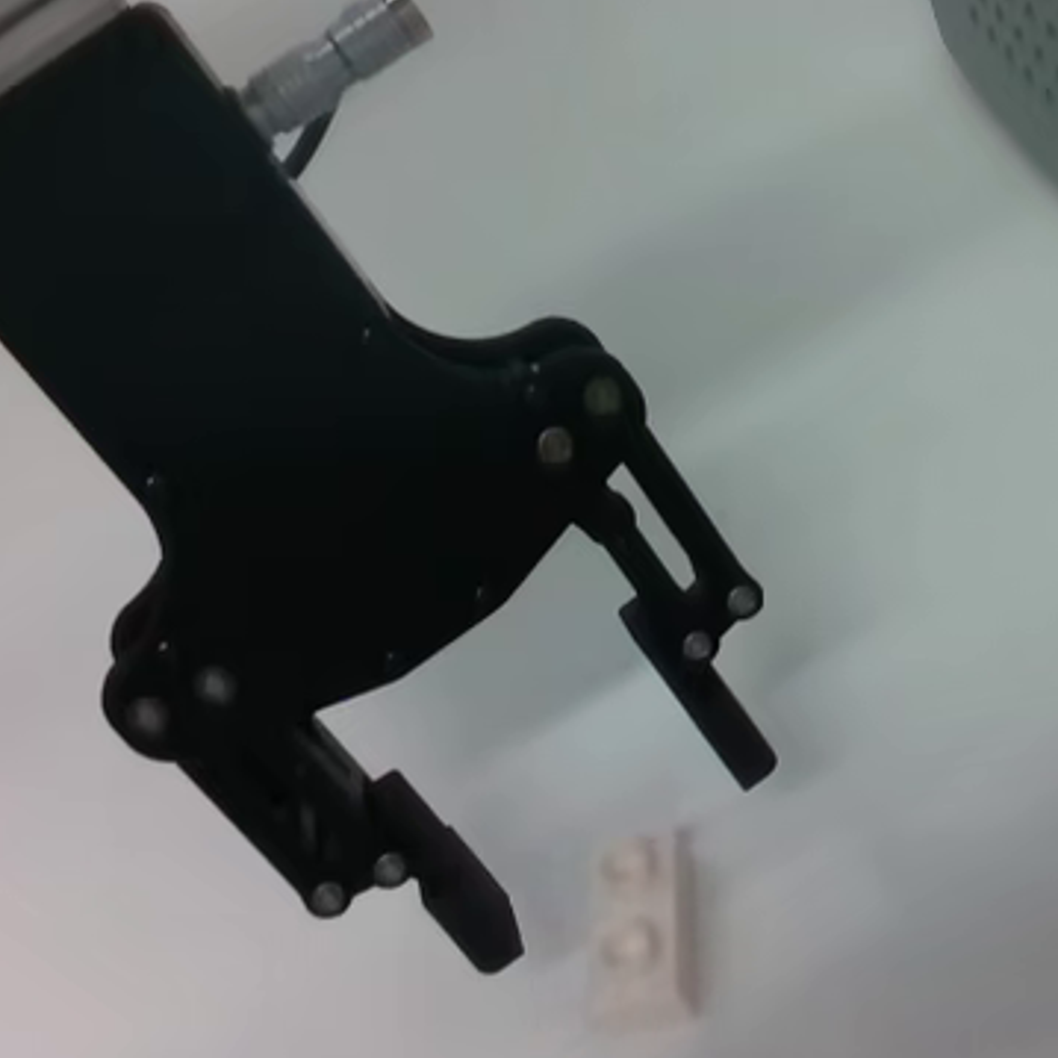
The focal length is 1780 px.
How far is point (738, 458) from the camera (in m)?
0.384
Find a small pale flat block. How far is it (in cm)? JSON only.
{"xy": [649, 929], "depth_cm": 30.3}
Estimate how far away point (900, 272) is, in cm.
41.1
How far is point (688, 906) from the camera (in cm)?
30.9
